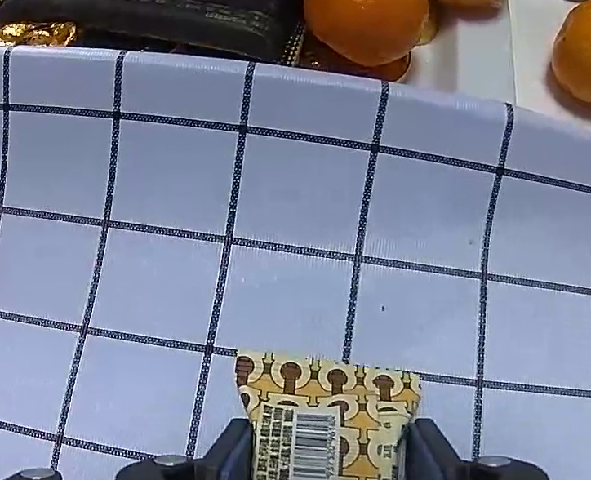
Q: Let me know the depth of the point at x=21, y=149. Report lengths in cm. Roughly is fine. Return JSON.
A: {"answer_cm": 19}
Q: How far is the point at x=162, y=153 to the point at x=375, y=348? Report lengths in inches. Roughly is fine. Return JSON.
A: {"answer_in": 4}
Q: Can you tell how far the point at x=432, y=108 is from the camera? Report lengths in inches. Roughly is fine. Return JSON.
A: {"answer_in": 7}
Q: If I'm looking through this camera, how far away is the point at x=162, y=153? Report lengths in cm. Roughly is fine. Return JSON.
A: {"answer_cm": 19}
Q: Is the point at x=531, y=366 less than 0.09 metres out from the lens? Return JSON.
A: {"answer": false}
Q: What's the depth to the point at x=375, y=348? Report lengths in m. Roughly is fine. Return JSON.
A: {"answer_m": 0.18}
